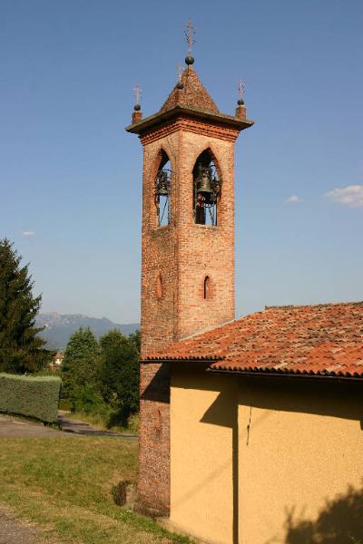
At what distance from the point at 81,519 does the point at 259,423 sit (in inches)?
129

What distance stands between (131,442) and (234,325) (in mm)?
10364

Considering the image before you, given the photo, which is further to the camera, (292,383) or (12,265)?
(12,265)

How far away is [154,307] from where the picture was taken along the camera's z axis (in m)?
14.6

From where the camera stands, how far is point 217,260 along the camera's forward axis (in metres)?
14.8

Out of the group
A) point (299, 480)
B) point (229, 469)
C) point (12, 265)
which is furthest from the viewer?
point (12, 265)

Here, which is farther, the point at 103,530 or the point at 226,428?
the point at 226,428

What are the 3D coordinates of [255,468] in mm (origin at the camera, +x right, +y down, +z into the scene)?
(1177, 3127, 9680)

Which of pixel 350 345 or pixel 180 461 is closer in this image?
pixel 350 345

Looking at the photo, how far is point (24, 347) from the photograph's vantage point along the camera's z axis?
35.6 meters

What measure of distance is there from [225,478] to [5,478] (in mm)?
5976

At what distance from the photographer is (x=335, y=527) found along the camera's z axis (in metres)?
8.15

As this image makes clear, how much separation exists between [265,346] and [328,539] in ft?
10.8

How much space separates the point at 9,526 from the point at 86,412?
30.3 m

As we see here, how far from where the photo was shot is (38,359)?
3591cm

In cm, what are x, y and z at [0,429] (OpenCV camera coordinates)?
(-684, 595, 2297)

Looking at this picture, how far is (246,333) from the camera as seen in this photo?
12031 mm

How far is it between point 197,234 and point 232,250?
1.16 meters

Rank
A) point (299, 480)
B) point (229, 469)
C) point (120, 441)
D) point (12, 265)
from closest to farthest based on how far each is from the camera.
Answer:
point (299, 480)
point (229, 469)
point (120, 441)
point (12, 265)

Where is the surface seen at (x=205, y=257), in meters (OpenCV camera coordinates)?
(0.57, -0.34, 14.49)

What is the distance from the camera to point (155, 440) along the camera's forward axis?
13852 millimetres

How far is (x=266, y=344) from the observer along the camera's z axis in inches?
419

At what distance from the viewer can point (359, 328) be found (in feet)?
32.7
